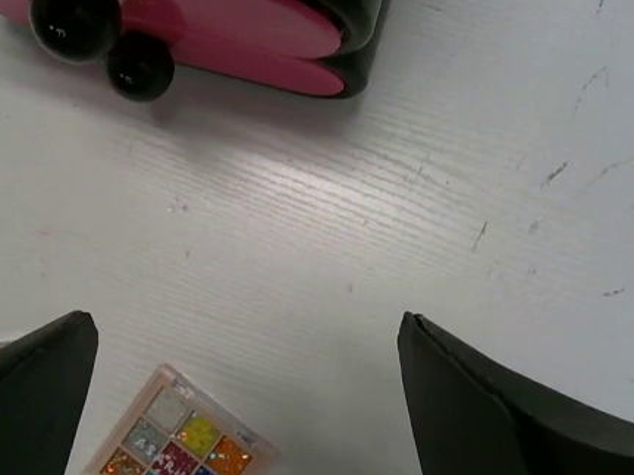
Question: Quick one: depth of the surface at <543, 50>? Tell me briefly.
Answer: I'd say 11 inches.

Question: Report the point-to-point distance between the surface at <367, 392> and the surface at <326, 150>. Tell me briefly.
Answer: Around 5 inches.

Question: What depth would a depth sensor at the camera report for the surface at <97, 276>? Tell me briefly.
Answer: Somewhere near 11 inches.

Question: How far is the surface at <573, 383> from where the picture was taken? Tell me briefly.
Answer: 11 inches.

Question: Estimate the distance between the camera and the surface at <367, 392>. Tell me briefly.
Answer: 11 inches from the camera.

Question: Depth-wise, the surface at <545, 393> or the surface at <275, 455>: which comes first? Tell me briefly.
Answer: the surface at <545, 393>

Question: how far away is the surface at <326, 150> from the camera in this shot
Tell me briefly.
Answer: It's roughly 11 inches from the lens.

